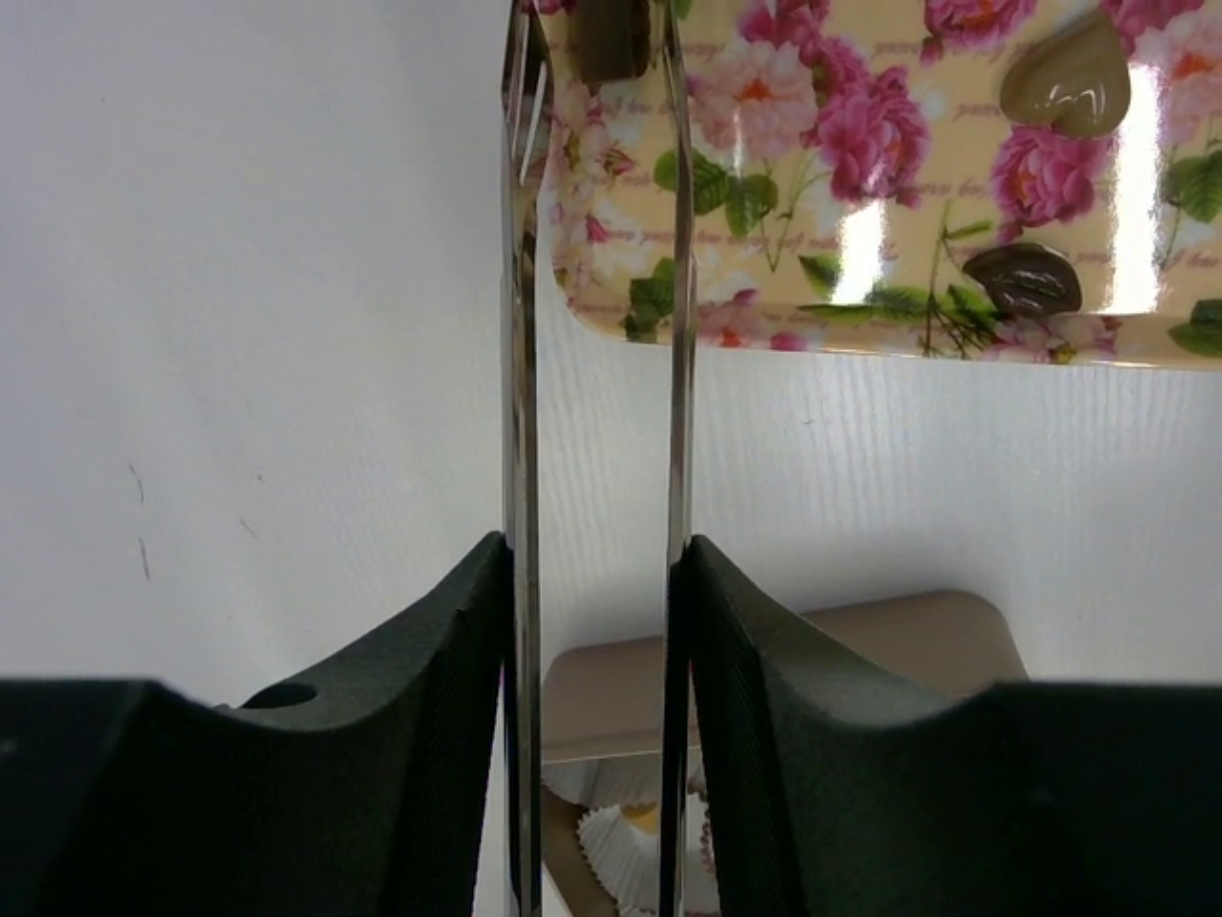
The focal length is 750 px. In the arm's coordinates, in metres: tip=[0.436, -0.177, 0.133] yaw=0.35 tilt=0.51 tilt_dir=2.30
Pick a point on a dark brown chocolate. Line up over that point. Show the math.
Dark brown chocolate: pixel (1028, 281)
Where the gripper would land: (669, 386)
Offset right in the picture ≈ 0.100 m
Offset up in the picture ≈ 0.041 m
Picture right, in the arm's axes = (cos(yaw), sin(yaw)) = (cos(0.35), sin(0.35)) = (0.939, 0.343)
Picture up, in the arm's axes = (-sin(yaw), cos(yaw)) = (-0.343, 0.939)
Move = offset right × picture right + offset up × picture up = 0.100 × (0.939, 0.343) + 0.041 × (-0.343, 0.939) = (0.080, 0.073) m
Target = tip + move = (0.436, -0.177) + (0.080, 0.073) = (0.516, -0.104) m
Length of the move = √(0.080² + 0.073²) = 0.108 m
Lined up to begin with (within 0.02 m)? 0.108 ≥ 0.02, so no
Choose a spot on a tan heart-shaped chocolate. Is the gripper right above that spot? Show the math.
Tan heart-shaped chocolate: pixel (1066, 86)
Where the gripper would land: (669, 386)
Offset right in the picture ≈ 0.099 m
Offset up in the picture ≈ 0.090 m
Picture right, in the arm's axes = (cos(yaw), sin(yaw)) = (cos(0.35), sin(0.35)) = (0.939, 0.343)
Picture up, in the arm's axes = (-sin(yaw), cos(yaw)) = (-0.343, 0.939)
Move = offset right × picture right + offset up × picture up = 0.099 × (0.939, 0.343) + 0.090 × (-0.343, 0.939) = (0.062, 0.118) m
Target = tip + move = (0.436, -0.177) + (0.062, 0.118) = (0.498, -0.059) m
Length of the move = √(0.062² + 0.118²) = 0.133 m
Lined up (within 0.02 m)? 0.133 ≥ 0.02, so no
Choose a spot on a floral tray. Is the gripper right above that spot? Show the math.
Floral tray: pixel (863, 163)
Where the gripper would land: (669, 386)
Offset right in the picture ≈ 0.053 m
Offset up in the picture ≈ 0.070 m
Picture right, in the arm's axes = (cos(yaw), sin(yaw)) = (cos(0.35), sin(0.35)) = (0.939, 0.343)
Picture up, in the arm's axes = (-sin(yaw), cos(yaw)) = (-0.343, 0.939)
Move = offset right × picture right + offset up × picture up = 0.053 × (0.939, 0.343) + 0.070 × (-0.343, 0.939) = (0.026, 0.084) m
Target = tip + move = (0.436, -0.177) + (0.026, 0.084) = (0.462, -0.093) m
Length of the move = √(0.026² + 0.084²) = 0.088 m
Lined up (within 0.02 m)? 0.088 ≥ 0.02, so no
